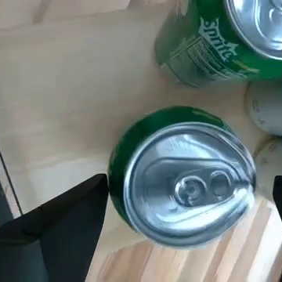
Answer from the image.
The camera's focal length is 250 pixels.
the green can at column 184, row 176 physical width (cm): 6
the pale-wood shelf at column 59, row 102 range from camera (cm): 20
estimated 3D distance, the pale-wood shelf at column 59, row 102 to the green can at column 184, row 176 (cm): 14
